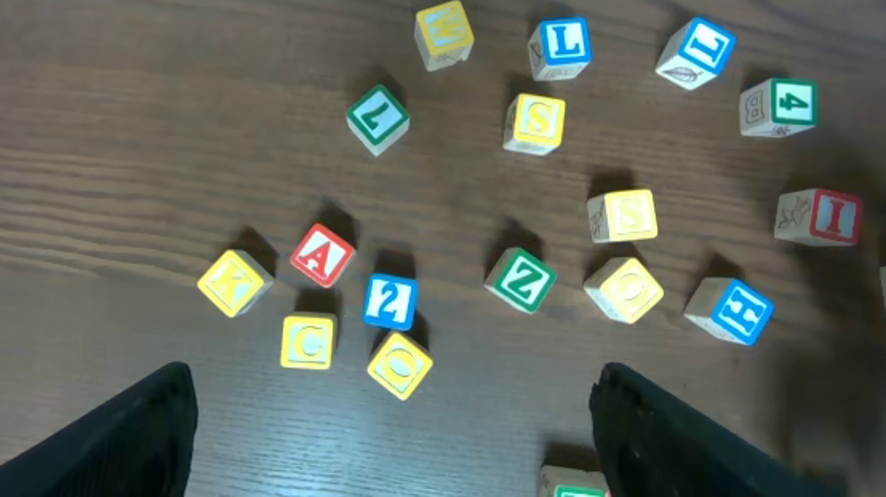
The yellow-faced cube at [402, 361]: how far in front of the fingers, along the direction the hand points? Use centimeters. 17 centimeters.
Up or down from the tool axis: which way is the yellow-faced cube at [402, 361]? Down.
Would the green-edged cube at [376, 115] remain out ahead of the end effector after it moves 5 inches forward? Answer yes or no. Yes.
